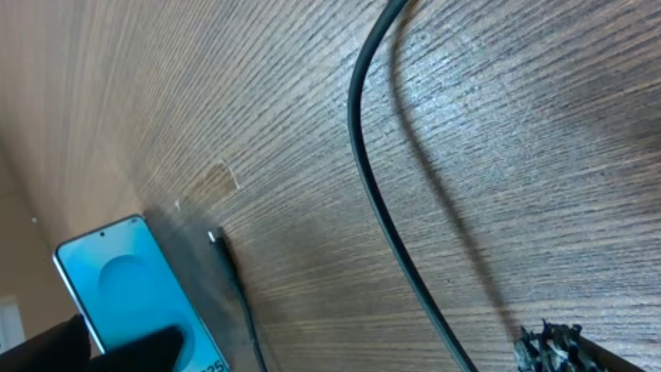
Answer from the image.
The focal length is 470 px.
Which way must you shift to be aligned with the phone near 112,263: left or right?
Left

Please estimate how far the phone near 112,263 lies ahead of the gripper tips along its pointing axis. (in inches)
Around 8.0in

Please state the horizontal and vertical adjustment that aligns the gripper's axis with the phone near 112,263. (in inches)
Left by 5.7in and down by 4.9in

